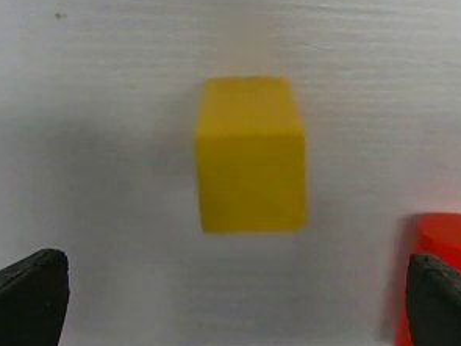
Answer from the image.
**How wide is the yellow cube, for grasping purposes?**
25 mm

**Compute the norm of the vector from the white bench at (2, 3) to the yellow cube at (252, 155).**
88 mm

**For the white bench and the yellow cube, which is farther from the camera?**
The white bench

